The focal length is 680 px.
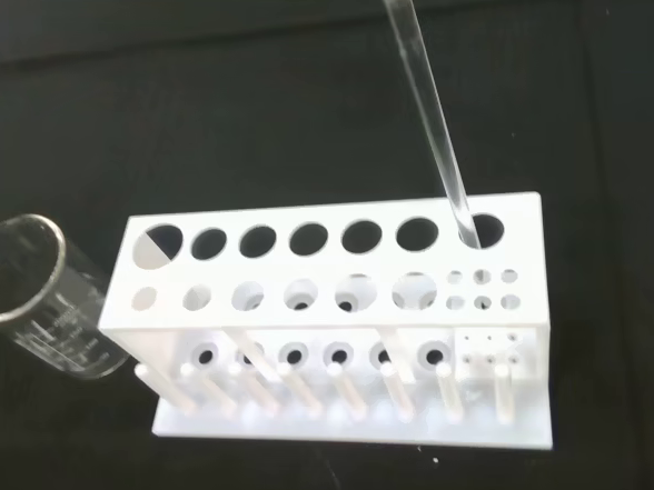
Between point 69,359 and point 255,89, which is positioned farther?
point 255,89

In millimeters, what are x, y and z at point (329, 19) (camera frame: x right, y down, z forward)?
(2, -191, 578)

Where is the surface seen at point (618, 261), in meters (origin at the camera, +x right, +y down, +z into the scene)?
(0.171, 0.010, 0.400)

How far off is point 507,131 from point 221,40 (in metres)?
0.272

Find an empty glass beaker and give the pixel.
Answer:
(38,297)

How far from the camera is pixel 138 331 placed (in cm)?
35.7

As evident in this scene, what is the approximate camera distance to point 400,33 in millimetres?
207

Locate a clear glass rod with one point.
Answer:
[433,126]

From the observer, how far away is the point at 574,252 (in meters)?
0.409

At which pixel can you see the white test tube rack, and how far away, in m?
[338,315], 0.324 m

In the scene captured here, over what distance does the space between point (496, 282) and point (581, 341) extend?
3.92 inches

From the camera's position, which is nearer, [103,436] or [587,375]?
[587,375]

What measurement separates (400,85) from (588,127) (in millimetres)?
141

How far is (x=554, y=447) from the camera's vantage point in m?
0.355

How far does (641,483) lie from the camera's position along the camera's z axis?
0.336 meters

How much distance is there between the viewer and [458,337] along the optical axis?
379 mm

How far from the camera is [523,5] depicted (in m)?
0.530

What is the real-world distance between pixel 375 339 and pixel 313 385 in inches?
1.79

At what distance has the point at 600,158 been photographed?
440 millimetres
